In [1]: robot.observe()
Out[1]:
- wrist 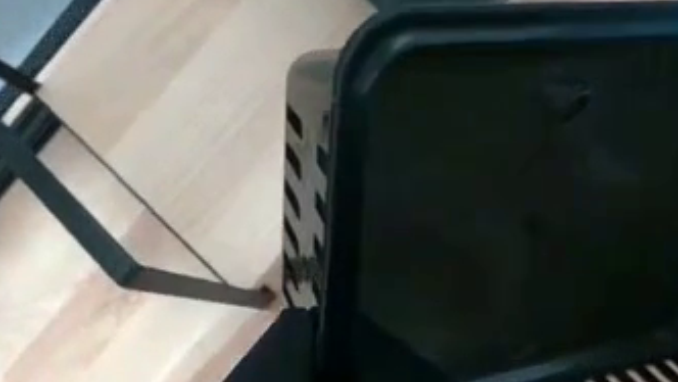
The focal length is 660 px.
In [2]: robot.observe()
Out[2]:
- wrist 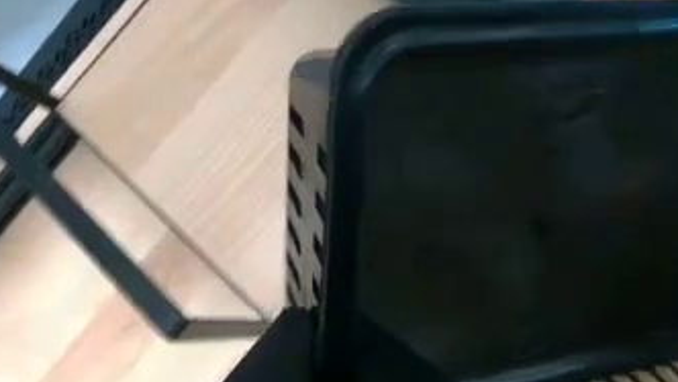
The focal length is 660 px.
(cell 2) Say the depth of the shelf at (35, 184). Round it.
24 centimetres

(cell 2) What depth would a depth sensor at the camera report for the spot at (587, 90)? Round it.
17 centimetres

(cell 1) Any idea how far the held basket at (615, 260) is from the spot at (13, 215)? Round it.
40 centimetres

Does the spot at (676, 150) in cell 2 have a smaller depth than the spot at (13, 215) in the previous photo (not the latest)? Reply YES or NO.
YES

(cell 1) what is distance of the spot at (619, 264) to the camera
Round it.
19 centimetres

